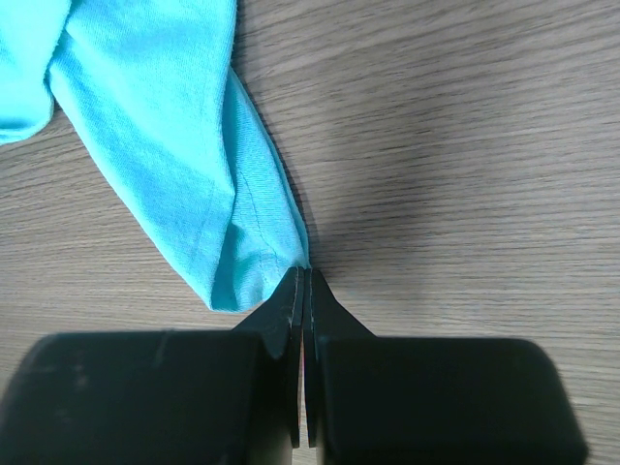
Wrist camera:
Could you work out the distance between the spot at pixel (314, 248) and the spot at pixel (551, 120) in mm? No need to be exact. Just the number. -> 85
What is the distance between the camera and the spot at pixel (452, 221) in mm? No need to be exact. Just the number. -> 122
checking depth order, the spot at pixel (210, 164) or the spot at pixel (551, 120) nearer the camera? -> spot at pixel (551, 120)
